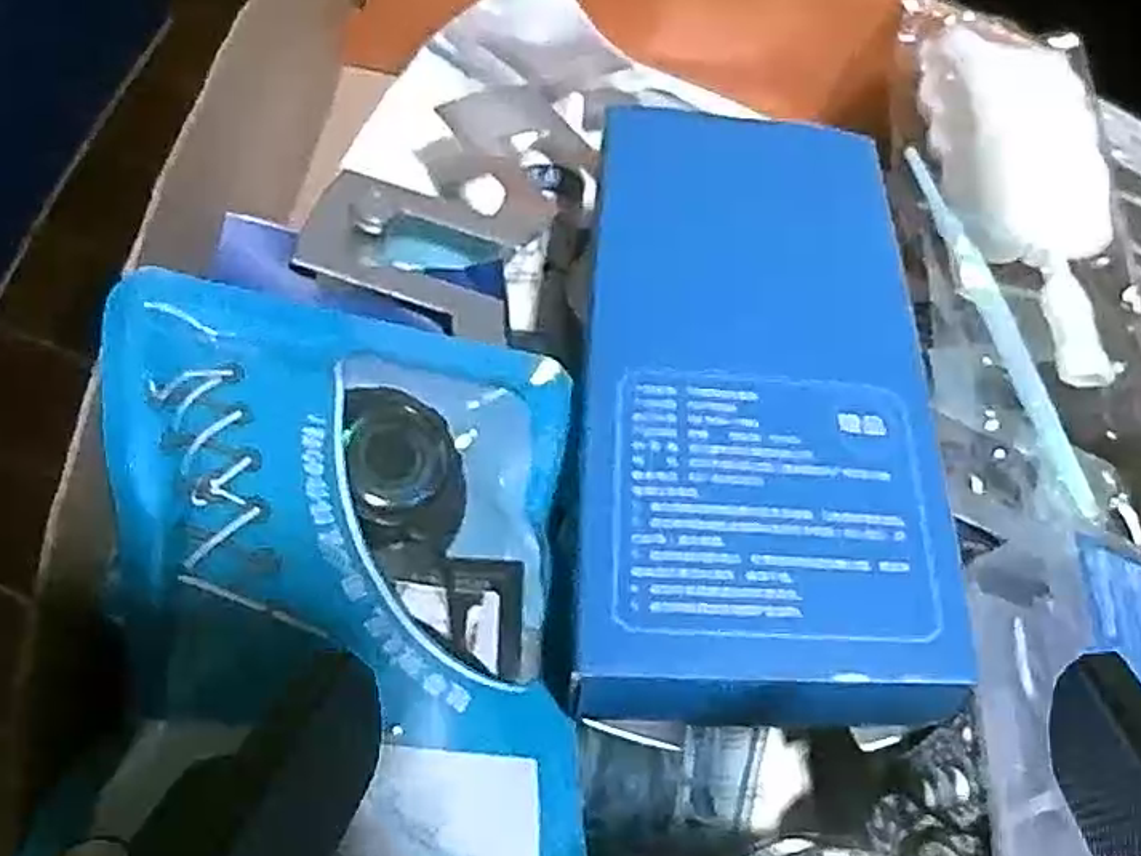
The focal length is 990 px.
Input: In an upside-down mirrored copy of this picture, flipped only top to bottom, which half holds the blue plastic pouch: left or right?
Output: Left.
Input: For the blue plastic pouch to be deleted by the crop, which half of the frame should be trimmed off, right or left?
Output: Left.
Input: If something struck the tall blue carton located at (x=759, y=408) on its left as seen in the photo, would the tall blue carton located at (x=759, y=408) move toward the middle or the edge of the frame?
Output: The edge.
